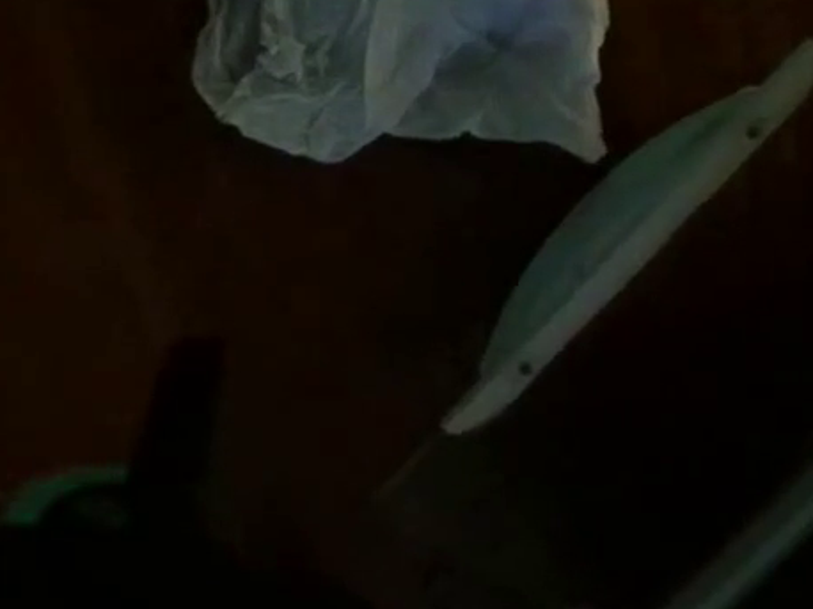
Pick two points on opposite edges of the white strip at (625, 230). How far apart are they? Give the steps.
Actual span ~ 3.4 cm
Edges: (587, 193), (652, 256)
Apparent span = sqrt((652 - 587)**2 + (256 - 193)**2) = 91 px
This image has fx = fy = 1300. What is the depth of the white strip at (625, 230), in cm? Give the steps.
Distance = focal length * actual span / apparent span = 1300 * 3.4 / 91 = 48.6 cm
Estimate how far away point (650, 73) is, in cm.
49.5
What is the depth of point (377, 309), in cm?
51.7
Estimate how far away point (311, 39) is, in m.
0.443
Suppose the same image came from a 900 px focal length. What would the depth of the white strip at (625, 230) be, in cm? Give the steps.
Distance = focal length * actual span / apparent span = 900 * 3.4 / 91 = 33.6 cm
